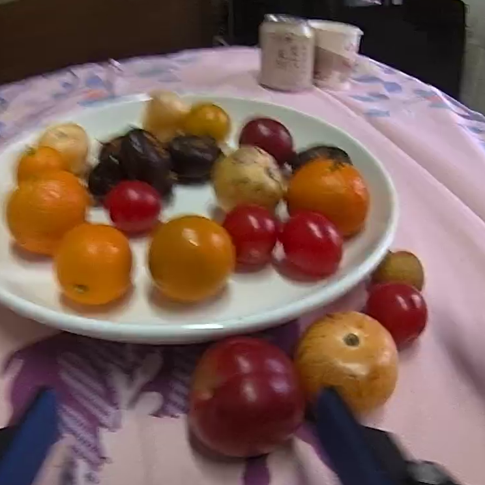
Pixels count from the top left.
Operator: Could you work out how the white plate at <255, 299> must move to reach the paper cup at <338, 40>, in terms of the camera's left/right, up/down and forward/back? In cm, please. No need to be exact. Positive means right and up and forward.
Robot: (+16, +31, +22)
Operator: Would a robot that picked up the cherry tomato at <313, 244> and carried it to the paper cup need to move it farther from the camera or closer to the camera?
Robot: farther
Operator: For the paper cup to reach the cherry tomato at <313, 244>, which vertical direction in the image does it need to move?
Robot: down
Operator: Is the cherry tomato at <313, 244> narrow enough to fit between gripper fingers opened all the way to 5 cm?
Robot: yes
